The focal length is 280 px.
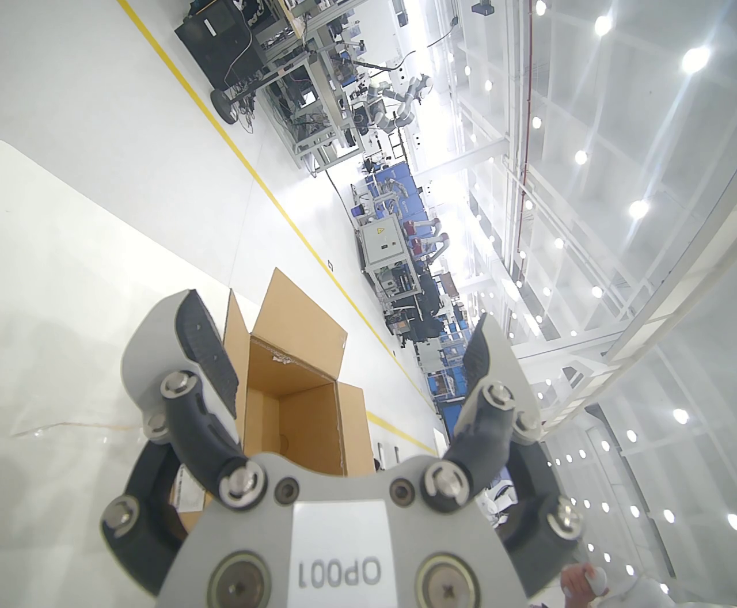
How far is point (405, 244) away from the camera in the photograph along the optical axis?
190.64 inches

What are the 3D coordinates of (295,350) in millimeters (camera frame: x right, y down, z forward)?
(-99, 91, 494)

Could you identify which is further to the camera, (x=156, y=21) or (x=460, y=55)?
(x=460, y=55)

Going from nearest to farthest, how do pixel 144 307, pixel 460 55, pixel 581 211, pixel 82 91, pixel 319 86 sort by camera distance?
pixel 144 307
pixel 82 91
pixel 319 86
pixel 581 211
pixel 460 55

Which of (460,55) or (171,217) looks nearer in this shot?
(171,217)

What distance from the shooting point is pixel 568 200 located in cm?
460.7

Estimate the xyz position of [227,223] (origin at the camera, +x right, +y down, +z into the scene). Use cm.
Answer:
(-78.0, -48.1, 173.9)

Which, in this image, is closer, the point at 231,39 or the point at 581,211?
the point at 231,39

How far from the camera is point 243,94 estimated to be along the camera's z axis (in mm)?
2092

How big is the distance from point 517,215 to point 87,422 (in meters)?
7.371

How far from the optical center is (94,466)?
30.6 cm

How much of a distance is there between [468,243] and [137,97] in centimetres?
699.4

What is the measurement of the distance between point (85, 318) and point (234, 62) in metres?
2.421

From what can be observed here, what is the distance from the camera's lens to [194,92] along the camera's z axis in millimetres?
1793

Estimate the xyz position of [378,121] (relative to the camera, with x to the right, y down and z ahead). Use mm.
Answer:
(368, -2337, 3567)

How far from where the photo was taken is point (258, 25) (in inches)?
80.42

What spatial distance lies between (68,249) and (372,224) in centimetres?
527.2

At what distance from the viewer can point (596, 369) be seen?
476.0cm

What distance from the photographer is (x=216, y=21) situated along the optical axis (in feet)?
5.641

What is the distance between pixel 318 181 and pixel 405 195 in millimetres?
2751

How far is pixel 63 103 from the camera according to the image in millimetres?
927

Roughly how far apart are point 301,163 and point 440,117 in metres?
4.690

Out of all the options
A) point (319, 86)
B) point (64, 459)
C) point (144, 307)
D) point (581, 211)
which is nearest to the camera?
point (64, 459)
